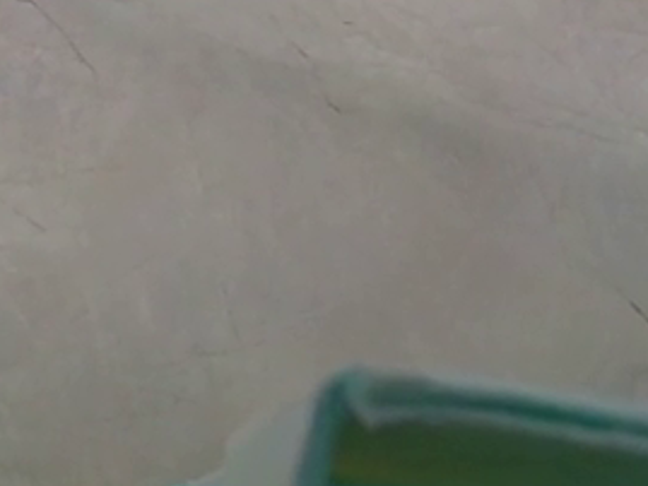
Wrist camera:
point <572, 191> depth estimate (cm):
25
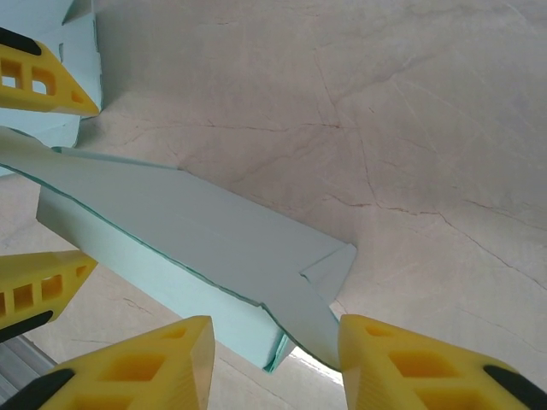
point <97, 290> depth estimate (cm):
30
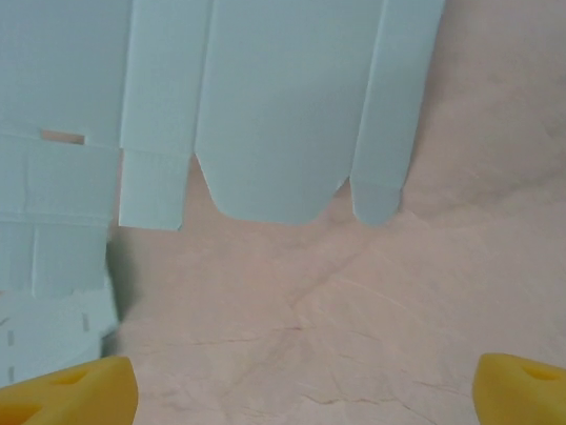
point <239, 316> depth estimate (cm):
33
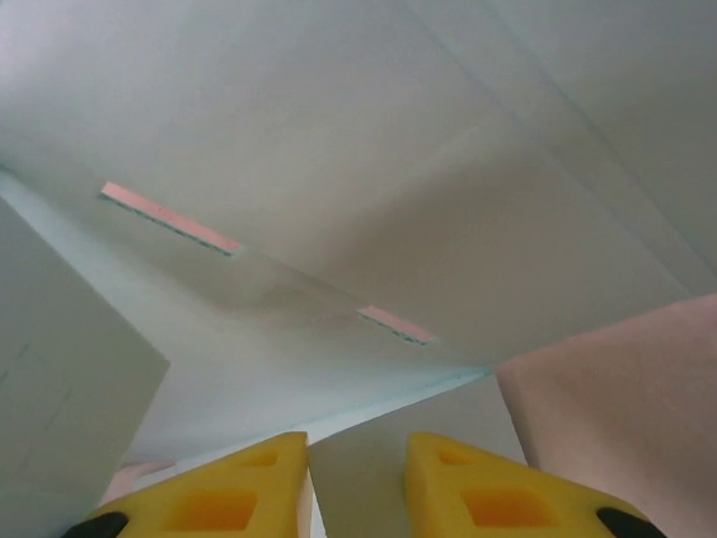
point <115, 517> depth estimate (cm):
6
